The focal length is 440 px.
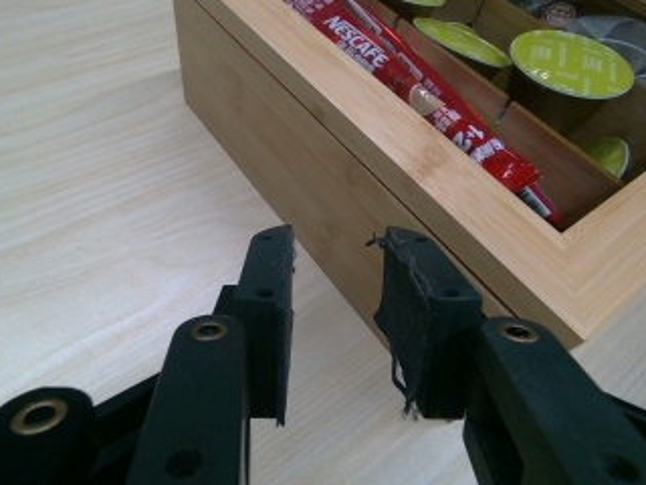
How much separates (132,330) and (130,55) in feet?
0.661

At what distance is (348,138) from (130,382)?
126 mm

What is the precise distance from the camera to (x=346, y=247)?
0.185 meters

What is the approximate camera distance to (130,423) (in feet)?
0.210

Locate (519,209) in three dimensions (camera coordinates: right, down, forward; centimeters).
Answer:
(5.8, -1.0, 13.3)

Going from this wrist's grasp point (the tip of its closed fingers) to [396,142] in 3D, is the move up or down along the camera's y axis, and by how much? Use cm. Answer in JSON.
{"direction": "up", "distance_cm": 4.0}

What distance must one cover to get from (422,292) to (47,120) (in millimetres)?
254

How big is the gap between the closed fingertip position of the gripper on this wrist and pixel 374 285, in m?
0.069

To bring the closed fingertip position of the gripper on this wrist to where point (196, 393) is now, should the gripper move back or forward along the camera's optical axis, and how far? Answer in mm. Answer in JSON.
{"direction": "back", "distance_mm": 57}

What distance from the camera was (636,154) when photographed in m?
0.215

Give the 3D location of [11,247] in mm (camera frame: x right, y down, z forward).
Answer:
(-144, 2, 195)

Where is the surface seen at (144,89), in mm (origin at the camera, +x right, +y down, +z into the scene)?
(-113, -96, 270)

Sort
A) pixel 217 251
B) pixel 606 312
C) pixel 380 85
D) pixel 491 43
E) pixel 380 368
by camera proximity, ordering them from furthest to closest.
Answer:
pixel 491 43 > pixel 217 251 > pixel 380 368 > pixel 380 85 > pixel 606 312

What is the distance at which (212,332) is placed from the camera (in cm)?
7.2

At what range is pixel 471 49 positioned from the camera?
0.680 feet

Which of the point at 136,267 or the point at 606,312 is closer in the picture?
the point at 606,312

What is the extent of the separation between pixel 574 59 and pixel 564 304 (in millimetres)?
139

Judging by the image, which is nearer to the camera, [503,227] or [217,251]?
[503,227]

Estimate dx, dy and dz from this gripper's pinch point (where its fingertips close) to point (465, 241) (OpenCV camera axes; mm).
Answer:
(37, -8, 14)

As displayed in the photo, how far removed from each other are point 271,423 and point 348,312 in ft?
0.195

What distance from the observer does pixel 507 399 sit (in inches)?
2.44

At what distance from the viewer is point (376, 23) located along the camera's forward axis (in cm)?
19.9

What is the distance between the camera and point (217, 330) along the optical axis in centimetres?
7.2

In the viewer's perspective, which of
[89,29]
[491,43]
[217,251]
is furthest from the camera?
[89,29]

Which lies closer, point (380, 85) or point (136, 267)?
point (380, 85)

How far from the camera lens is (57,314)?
7.11 inches
